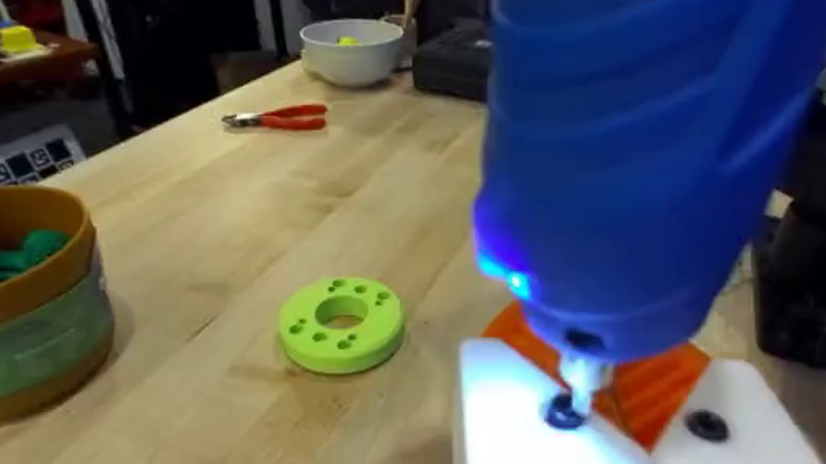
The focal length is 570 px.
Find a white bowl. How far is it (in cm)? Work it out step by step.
Location: (351, 65)
Opposite edges: (303, 53), (398, 53)
Size in pixels = 398 - 303 = 95 px
Real size ≈ 13.7 cm
Distance from the camera = focal length × real size / size in pixels = 570 × 13.7 / 95 = 82.2 cm
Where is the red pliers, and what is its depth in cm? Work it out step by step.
Location: (300, 118)
Opposite edges: (224, 116), (323, 116)
Size in pixels = 323 - 224 = 99 px
Real size ≈ 12.6 cm
Distance from the camera = focal length × real size / size in pixels = 570 × 12.6 / 99 = 72.5 cm
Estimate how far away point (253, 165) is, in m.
0.65
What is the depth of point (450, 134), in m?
0.72
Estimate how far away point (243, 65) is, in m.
2.41
